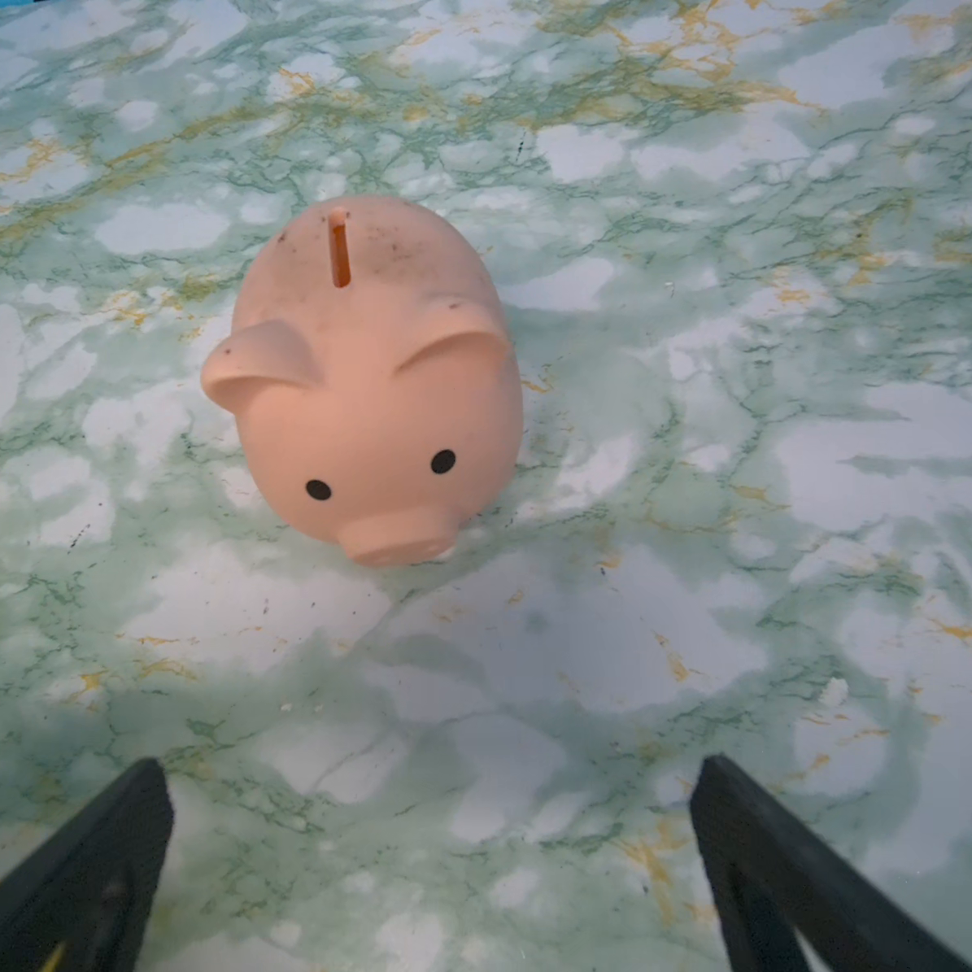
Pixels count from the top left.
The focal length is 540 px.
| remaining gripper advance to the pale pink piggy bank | 3.0 inches |
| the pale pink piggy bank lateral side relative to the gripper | left |
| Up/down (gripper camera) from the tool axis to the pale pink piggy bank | up |
